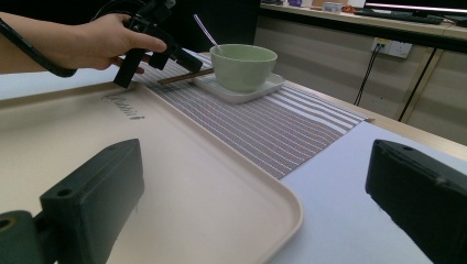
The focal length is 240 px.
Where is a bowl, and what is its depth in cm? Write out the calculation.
Position in the image: (243, 68)
Edge pixels: (214, 68), (272, 68)
Size in pixels = 272 - 214 = 58 px
True size: about 10.1 cm
Distance = focal length * true size / size in pixels = 240 * 10.1 / 58 = 41.8 cm
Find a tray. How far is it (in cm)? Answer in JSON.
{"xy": [218, 215], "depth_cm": 20.6}
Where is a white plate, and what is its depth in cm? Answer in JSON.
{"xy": [206, 81], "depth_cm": 47.1}
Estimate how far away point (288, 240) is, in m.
0.180
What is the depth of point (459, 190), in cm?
5.7
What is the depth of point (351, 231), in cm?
20.3
